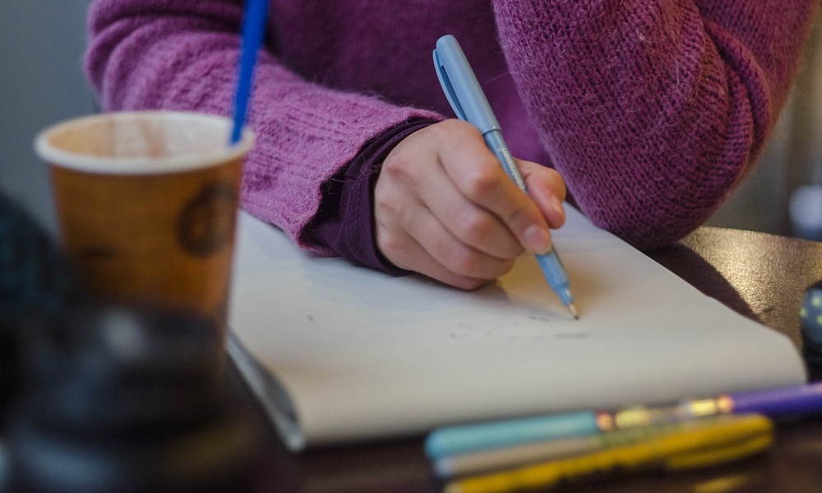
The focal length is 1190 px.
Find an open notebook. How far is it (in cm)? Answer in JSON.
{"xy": [479, 338], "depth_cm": 54.4}
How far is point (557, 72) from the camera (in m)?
0.704
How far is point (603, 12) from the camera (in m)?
0.683
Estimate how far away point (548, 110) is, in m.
0.727
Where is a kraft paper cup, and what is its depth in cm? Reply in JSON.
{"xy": [148, 205], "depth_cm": 42.2}
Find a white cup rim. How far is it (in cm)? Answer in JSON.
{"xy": [141, 161], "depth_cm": 41.7}
